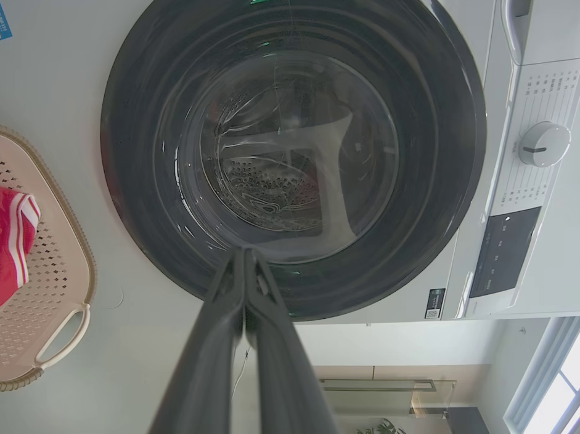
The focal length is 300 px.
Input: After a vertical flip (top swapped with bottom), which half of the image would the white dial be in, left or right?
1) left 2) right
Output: 2
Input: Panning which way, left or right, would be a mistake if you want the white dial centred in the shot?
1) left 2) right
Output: 1
